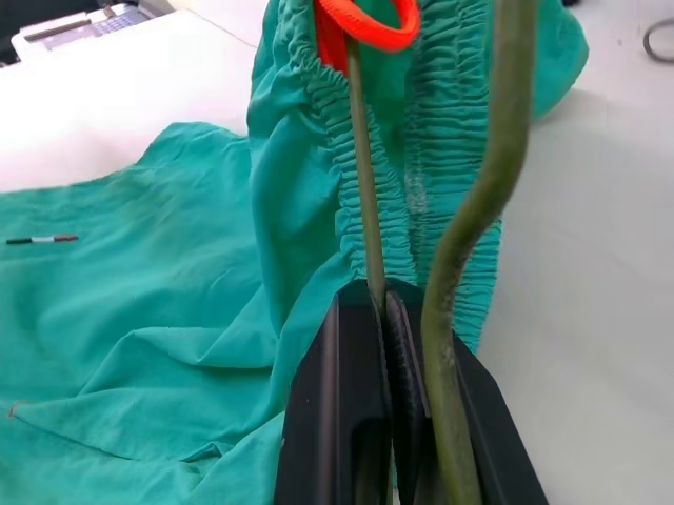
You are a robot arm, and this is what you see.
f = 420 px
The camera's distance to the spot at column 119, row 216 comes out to twenty-seven centimetres.
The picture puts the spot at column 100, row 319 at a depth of twenty-one centimetres.
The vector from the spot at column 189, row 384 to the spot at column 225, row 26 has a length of forty-five centimetres.
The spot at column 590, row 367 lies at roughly nineteen centimetres from the camera.
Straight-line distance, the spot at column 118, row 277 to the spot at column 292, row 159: sixteen centimetres.
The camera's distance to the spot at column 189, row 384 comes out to eighteen centimetres.
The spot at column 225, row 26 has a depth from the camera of forty-nine centimetres.
